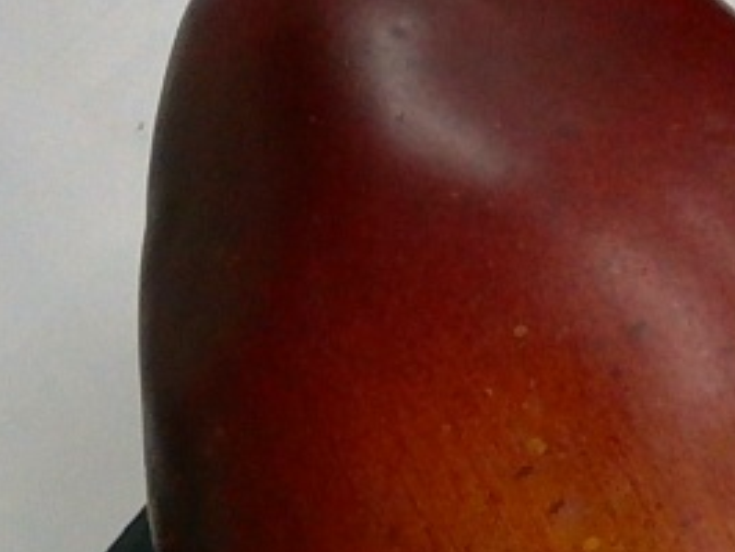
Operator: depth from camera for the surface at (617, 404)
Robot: 0.065 meters
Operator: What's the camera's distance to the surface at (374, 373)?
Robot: 0.067 meters
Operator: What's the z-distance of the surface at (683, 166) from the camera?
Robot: 0.072 meters
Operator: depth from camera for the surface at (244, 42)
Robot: 0.083 meters
